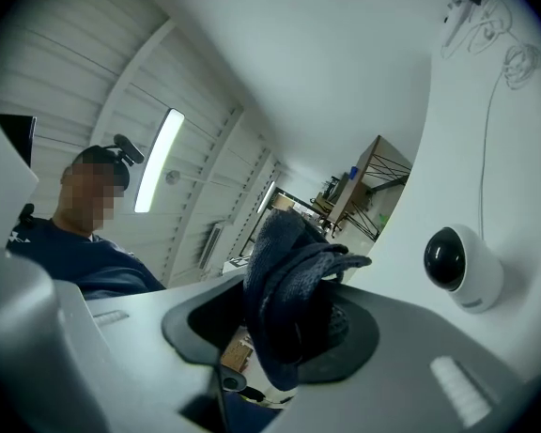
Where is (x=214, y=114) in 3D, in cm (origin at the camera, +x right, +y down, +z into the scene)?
(-85.3, -152.9, 175.6)

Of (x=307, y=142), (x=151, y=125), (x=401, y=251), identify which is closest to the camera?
(x=401, y=251)

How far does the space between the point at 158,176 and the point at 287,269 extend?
1.73 metres

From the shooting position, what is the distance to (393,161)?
118.8cm

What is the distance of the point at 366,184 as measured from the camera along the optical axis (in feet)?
7.48

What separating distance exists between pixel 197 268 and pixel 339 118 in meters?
4.45

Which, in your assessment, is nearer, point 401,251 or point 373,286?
point 401,251

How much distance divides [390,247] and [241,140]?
2.98 meters

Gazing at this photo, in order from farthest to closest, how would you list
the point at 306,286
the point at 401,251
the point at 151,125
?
the point at 151,125 > the point at 401,251 > the point at 306,286

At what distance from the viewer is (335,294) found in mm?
68

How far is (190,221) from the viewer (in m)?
2.38

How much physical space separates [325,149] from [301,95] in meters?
1.08

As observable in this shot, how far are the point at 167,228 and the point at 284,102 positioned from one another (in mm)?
2646

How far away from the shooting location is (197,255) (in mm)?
3614

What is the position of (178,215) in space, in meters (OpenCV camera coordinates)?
(-1.643, 0.000, 2.306)

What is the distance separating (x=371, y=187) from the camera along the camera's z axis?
7.388 feet

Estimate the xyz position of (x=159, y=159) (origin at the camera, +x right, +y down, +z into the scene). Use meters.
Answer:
(-1.126, -0.559, 1.151)

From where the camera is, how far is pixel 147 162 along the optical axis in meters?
1.06

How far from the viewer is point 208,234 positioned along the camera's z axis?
3.56m

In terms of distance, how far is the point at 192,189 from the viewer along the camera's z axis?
227.2 cm

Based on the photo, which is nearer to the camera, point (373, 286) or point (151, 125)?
point (373, 286)

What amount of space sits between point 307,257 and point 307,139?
7.781 ft

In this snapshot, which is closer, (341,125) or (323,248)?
(323,248)
